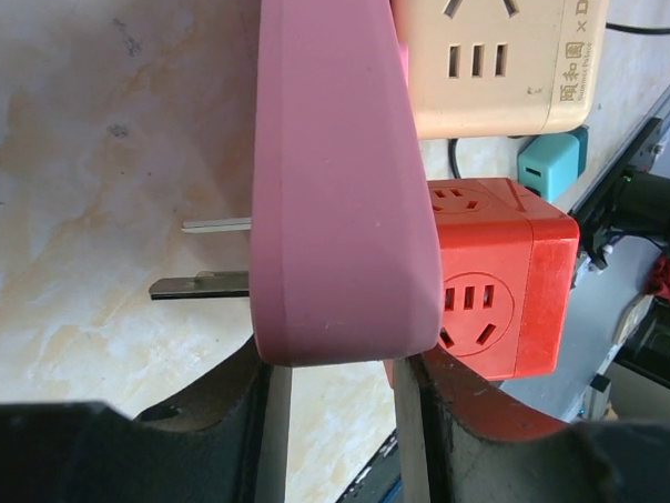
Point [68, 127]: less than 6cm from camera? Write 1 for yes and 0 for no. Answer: 0
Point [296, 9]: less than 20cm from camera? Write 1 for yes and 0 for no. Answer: 1
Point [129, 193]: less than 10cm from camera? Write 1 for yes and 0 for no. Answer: 0
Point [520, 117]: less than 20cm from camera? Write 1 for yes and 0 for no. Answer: 1
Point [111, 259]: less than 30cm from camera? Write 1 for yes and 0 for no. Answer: 1
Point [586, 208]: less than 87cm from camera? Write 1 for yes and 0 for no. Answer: 1
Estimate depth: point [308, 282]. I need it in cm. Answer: It's about 8.8cm away.
